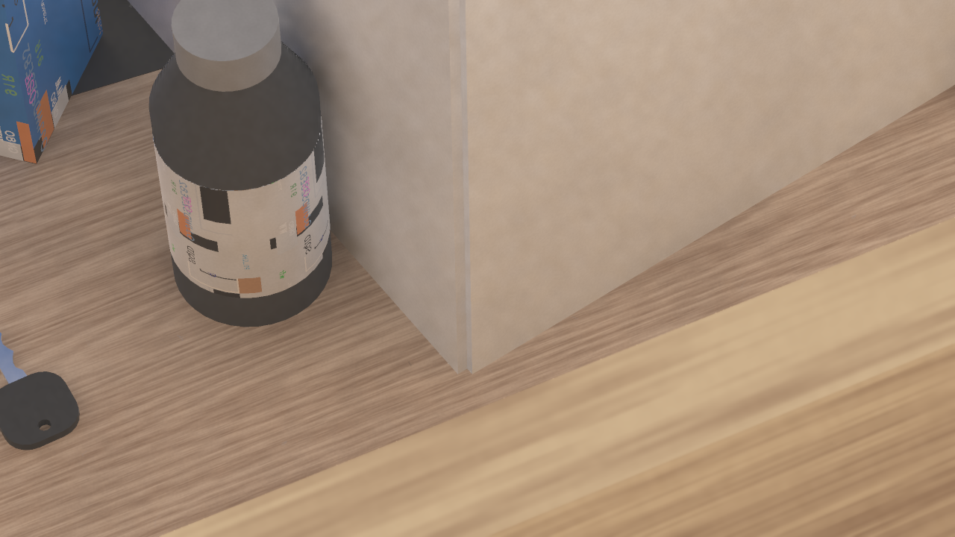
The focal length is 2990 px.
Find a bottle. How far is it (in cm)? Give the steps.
Position in the image: (241, 165)
Edge pixels: (157, 169), (324, 153)
Apparent size = √((324 - 157)² + (169 - 153)²) = 168 px
True size ≈ 4.9 cm
Distance = focal length · true size / apparent size = 2990 · 4.9 / 168 = 87.2 cm
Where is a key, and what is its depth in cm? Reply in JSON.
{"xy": [33, 405], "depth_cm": 89.0}
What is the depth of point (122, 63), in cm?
97.4
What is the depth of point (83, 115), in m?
0.961
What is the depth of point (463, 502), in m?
0.420
